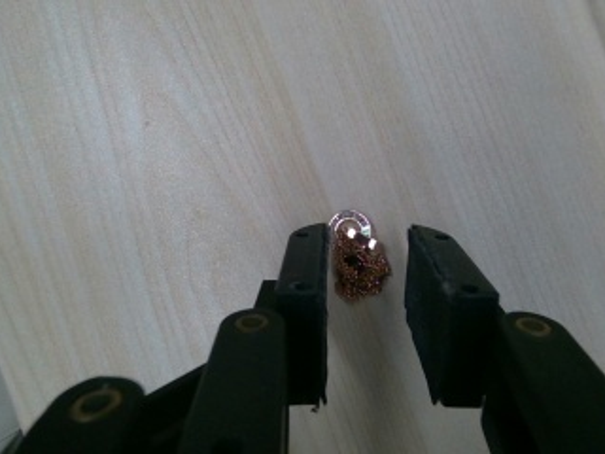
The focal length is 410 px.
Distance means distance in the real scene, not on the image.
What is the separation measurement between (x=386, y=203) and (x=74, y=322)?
9.6cm

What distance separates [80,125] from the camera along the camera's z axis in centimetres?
12.1

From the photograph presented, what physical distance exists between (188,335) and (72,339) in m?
0.03

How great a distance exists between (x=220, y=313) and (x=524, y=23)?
119 millimetres

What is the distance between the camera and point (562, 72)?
0.366 feet

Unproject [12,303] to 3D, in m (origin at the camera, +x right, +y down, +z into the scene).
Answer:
(-0.084, 0.022, 0.123)

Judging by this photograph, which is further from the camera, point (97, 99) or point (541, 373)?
point (97, 99)

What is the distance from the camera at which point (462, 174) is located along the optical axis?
0.11 m

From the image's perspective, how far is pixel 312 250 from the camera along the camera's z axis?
8.5 centimetres

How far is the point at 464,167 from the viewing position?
114 millimetres

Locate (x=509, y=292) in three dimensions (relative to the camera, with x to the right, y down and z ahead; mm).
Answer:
(59, 19, 113)

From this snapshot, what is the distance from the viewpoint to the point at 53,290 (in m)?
0.12

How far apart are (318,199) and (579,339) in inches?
3.32

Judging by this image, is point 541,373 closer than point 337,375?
Yes

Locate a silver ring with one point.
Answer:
[350, 214]

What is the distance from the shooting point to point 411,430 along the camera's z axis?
11.5 centimetres

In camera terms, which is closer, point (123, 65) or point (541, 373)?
point (541, 373)

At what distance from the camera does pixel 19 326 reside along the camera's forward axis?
12.3cm
